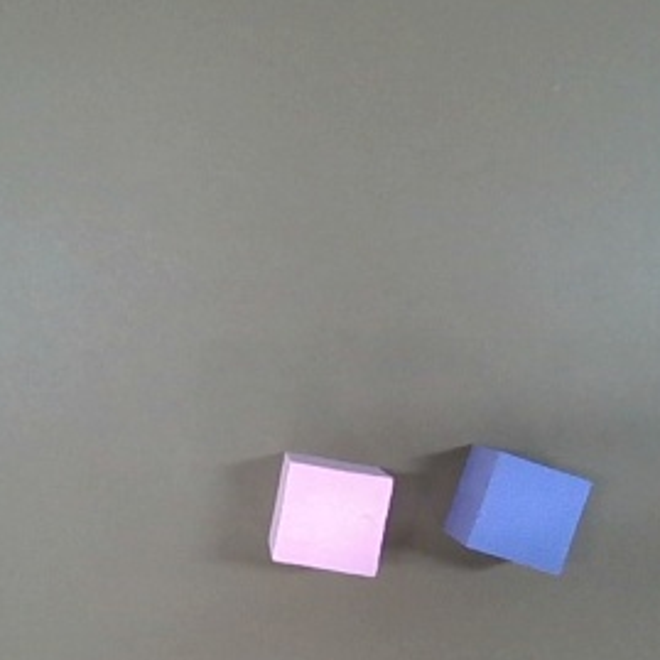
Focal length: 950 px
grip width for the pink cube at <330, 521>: 6.5 centimetres
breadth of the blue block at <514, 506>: 7.5 centimetres
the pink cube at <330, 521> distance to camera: 56.0 centimetres
